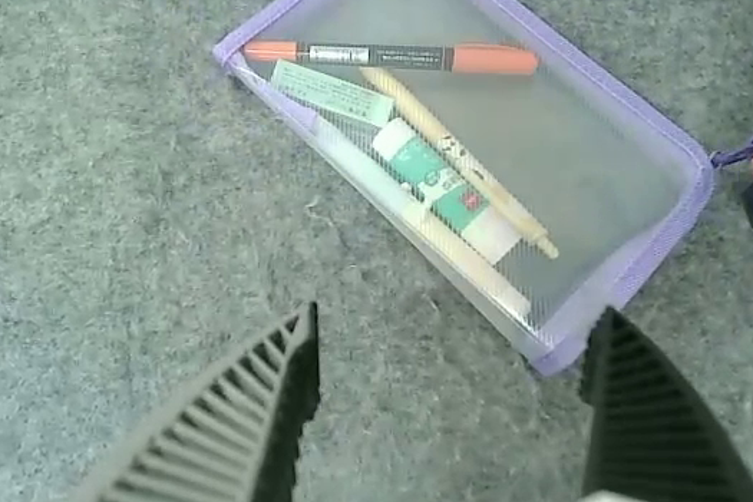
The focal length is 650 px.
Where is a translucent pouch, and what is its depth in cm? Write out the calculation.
Position in the image: (542, 187)
Endpoints: (384, 214), (557, 34)
Apparent size = sqrt((557 - 384)**2 + (214 - 34)**2) = 250 px
Physical size ~ 12.9 cm
Distance = focal length * physical size / apparent size = 650 * 12.9 / 250 = 33.5 cm
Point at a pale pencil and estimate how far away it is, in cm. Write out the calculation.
Position in the image: (419, 116)
Endpoints: (369, 67), (557, 255)
Apparent size = sqrt((557 - 369)**2 + (255 - 67)**2) = 266 px
Physical size ~ 13.1 cm
Distance = focal length * physical size / apparent size = 650 * 13.1 / 266 = 32.0 cm
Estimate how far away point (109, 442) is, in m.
0.291
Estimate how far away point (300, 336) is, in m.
0.116
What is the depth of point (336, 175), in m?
0.316
